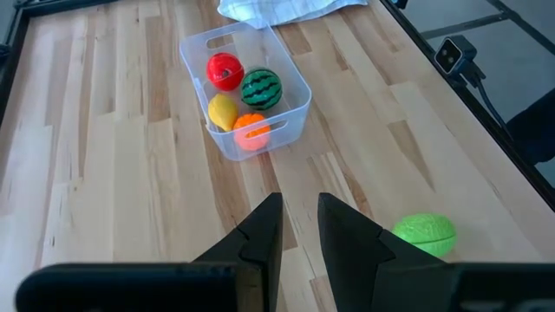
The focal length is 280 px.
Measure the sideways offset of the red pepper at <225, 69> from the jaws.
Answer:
Left by 3.8 inches
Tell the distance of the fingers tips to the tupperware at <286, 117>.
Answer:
10.0 inches
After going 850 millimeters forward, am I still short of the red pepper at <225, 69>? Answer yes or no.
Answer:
No
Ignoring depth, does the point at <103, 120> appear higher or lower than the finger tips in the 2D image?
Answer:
Higher
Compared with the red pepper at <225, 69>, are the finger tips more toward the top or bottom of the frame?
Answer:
Bottom
